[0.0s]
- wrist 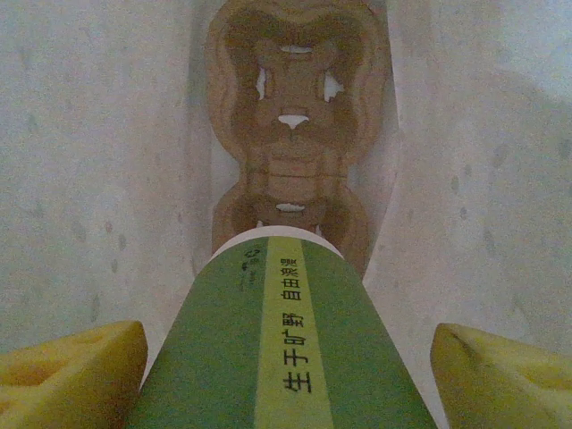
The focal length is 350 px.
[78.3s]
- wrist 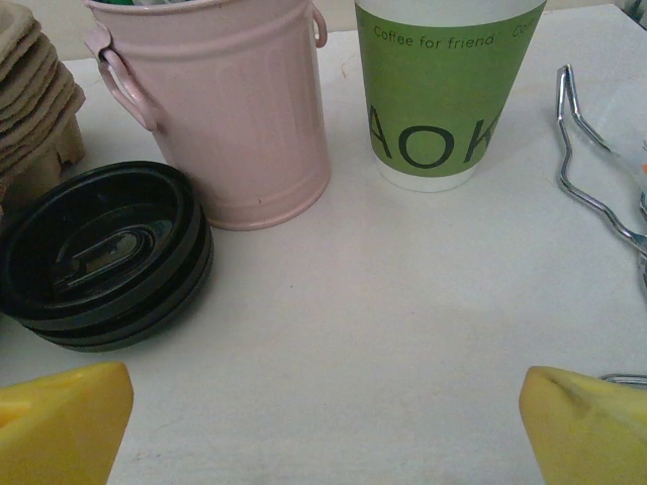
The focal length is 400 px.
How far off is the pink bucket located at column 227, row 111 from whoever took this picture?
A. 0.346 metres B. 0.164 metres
B. 0.164 metres
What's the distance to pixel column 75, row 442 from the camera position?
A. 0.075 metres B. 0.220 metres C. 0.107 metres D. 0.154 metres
A. 0.075 metres
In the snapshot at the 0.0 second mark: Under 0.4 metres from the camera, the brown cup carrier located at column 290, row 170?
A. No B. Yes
B. Yes
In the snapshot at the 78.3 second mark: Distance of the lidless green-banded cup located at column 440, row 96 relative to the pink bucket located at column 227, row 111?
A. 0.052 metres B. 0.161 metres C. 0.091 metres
C. 0.091 metres
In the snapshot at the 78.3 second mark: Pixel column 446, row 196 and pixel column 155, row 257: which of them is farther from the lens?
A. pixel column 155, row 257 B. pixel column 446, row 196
B. pixel column 446, row 196
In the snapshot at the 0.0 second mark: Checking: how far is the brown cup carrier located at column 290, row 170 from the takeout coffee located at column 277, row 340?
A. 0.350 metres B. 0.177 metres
B. 0.177 metres
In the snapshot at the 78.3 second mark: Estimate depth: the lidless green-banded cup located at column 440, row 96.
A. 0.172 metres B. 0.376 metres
A. 0.172 metres
